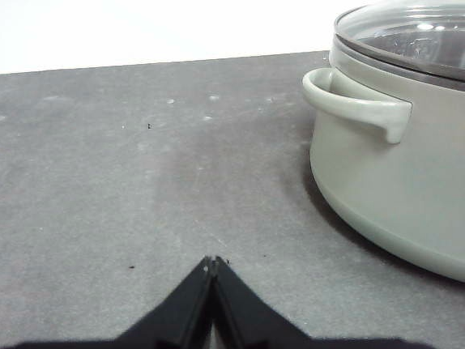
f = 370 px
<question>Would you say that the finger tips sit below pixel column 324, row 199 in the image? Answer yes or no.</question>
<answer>Yes.</answer>
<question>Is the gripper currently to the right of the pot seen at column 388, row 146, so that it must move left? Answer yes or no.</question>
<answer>No</answer>
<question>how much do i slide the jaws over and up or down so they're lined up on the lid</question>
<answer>176 mm to the right and 90 mm up should do it.</answer>
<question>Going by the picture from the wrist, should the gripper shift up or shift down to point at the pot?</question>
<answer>It has to go up to point at the pot.</answer>
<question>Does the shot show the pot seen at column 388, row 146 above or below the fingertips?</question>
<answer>In the shot, the pot seen at column 388, row 146 is above the fingertips.</answer>
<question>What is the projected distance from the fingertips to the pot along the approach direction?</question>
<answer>About 98 mm along the axis.</answer>
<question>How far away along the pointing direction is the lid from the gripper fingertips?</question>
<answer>Still 240 mm.</answer>
